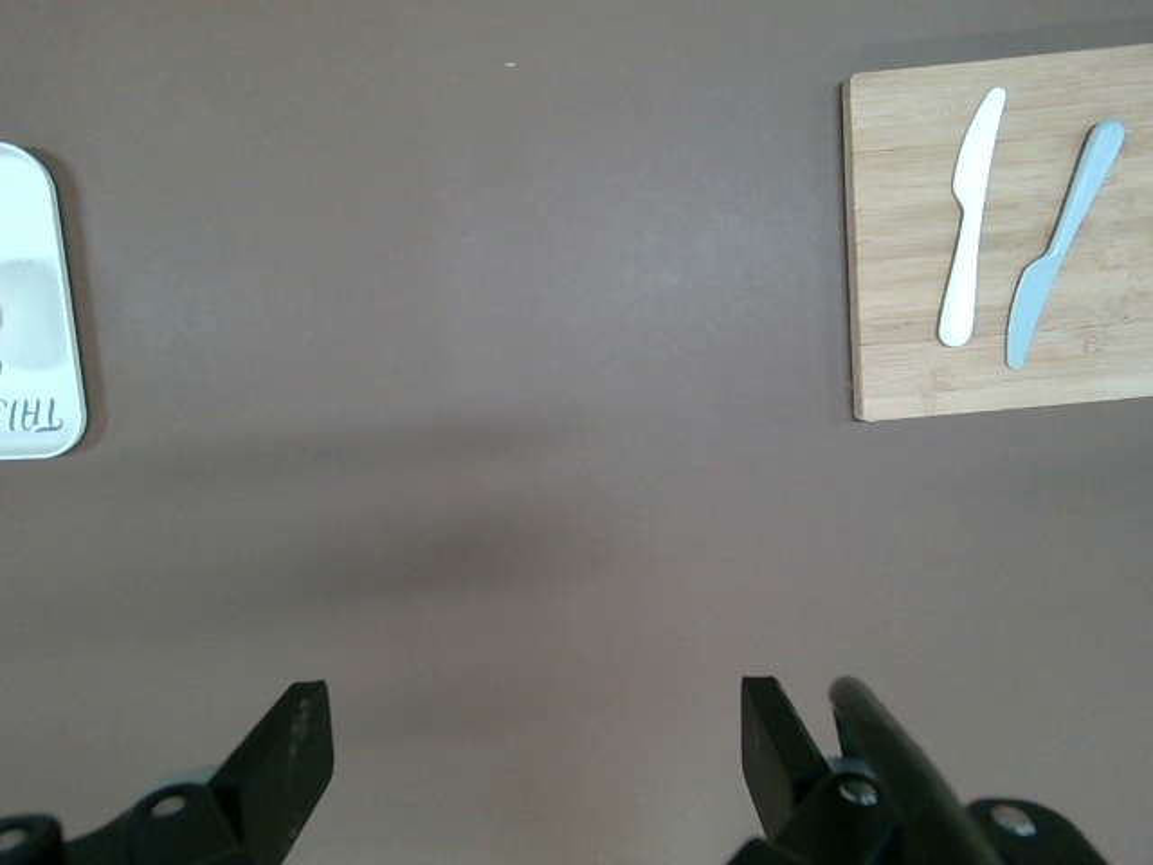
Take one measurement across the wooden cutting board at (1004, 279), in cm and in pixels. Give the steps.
Real size ≈ 23.5 cm
Edge pixels: (996, 60), (1010, 406)
Size in the image = sqrt((1010 - 996)^2 + (406 - 60)^2) = 346 px
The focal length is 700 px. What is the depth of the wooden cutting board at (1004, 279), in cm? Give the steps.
Depth = focal length * real size / size in the image = 700 * 23.5 / 346 = 47.5 cm
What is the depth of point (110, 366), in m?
0.505
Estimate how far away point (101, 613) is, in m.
0.534
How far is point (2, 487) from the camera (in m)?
0.519
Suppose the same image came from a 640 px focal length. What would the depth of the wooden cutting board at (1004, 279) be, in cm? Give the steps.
Depth = focal length * real size / size in the image = 640 * 23.5 / 346 = 43.5 cm
